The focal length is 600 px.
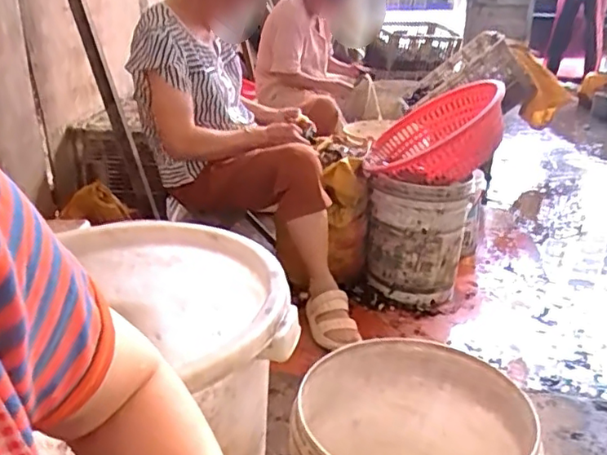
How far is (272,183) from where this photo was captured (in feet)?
4.93

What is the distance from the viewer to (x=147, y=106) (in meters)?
1.64

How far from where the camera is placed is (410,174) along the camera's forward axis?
1.61 meters

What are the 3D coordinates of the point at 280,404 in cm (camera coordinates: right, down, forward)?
(-5.2, 39.4, 134.8)

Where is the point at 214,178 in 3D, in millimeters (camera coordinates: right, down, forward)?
(-249, -139, 1700)

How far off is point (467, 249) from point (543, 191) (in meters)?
0.92

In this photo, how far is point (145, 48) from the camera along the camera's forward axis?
5.103 feet

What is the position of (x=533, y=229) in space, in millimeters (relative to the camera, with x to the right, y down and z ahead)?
(914, 8, 2398)

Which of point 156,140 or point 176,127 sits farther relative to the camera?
point 156,140

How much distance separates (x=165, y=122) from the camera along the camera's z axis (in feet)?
5.15

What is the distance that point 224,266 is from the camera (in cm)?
95.5

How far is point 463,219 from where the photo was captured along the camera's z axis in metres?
1.70

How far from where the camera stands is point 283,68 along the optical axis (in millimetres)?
2722

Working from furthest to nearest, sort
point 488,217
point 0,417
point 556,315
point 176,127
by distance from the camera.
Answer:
1. point 488,217
2. point 556,315
3. point 176,127
4. point 0,417

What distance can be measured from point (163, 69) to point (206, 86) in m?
0.14

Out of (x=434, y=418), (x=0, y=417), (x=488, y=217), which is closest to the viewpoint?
(x=0, y=417)

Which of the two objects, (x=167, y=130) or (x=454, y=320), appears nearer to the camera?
(x=167, y=130)

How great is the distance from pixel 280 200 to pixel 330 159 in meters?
0.33

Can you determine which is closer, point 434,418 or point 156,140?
point 434,418

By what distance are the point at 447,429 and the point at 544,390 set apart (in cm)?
54.7

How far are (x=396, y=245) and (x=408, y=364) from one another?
2.671 feet

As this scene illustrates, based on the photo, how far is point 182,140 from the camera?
156.9cm

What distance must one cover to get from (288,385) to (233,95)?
859mm
